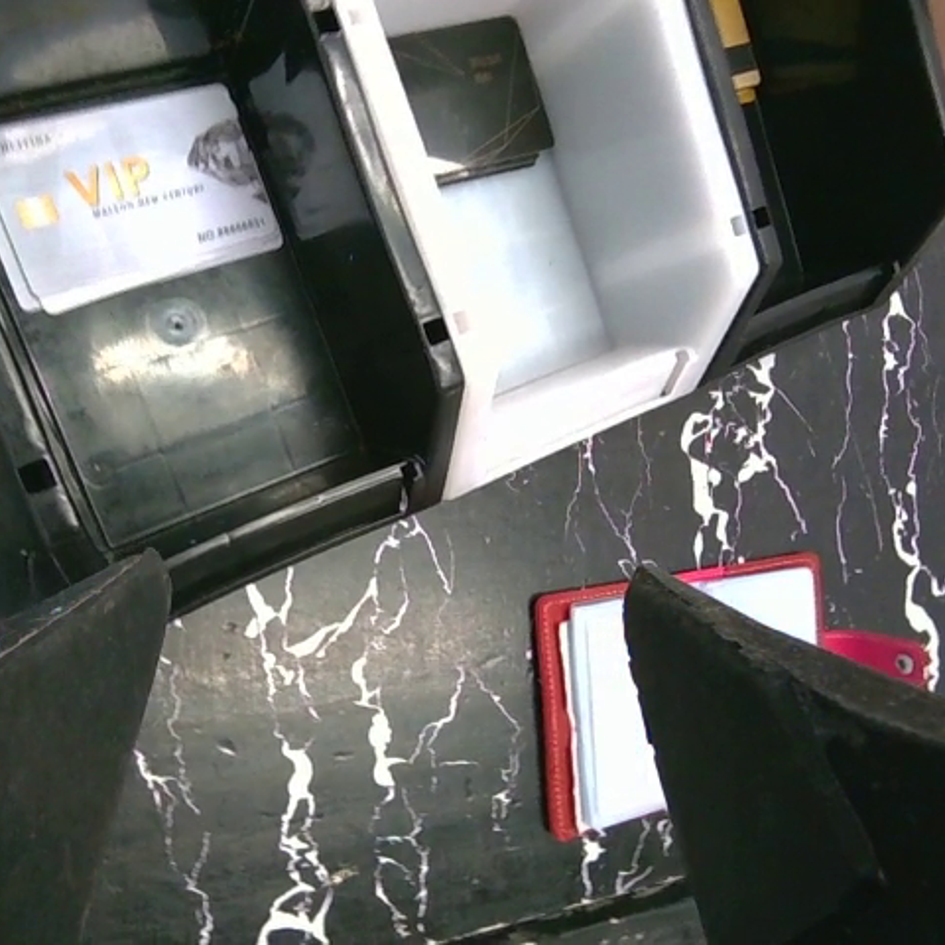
- the black card at pixel (469, 83) lateral displacement (centimeters): right: 2.7
- depth to the white VIP card at pixel (107, 201) (centimeters): 25.5
- sideways move to the white VIP card at pixel (107, 201) (centimeters): left: 9.7
